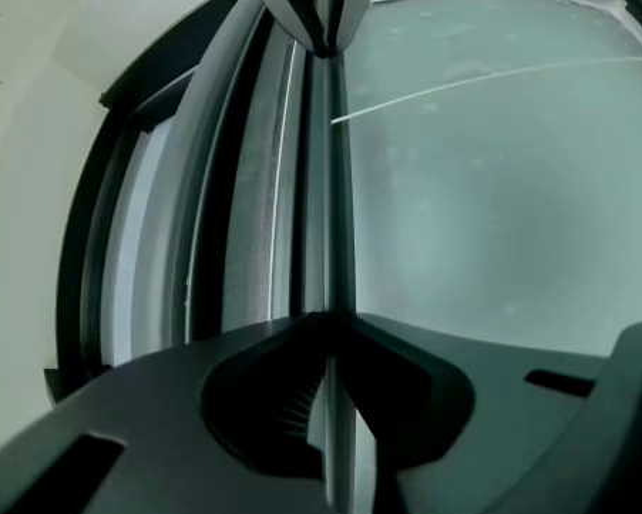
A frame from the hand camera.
Prompt: Based on this photo, what's the distance between the spot at pixel (501, 70) and the spot at pixel (162, 164) (inches)? Round it.
Response: 14

Prompt: At what distance from the camera does the spot at pixel (441, 208) appear (inches)? Round it.
Response: 6

Prompt: What's the range from the camera to the spot at pixel (367, 64) (inches)? Round it.
Response: 8

Prompt: How far off is the spot at pixel (396, 147) from the spot at pixel (367, 64) (inches)? Round it.
Response: 5

Prompt: I need to know if the spot at pixel (480, 128) is closer than 3.4 in to the camera. (Y/N)
Response: N

Prompt: Report the depth value at the spot at pixel (396, 147). Give it in inches. Round it.
Response: 7

Prompt: Tell me the distance between the camera and the spot at pixel (501, 70). Give it in inches. Round it.
Response: 5

